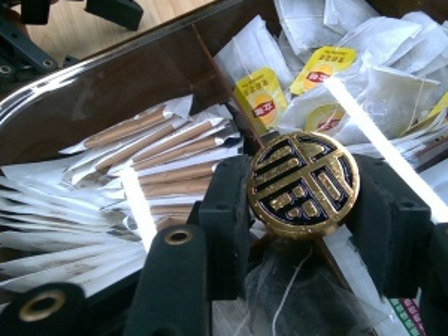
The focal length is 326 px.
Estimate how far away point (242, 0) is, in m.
0.179
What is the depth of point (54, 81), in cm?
16.0
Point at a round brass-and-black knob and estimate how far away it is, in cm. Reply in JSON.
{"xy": [302, 184], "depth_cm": 9.1}
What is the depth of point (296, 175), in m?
0.093
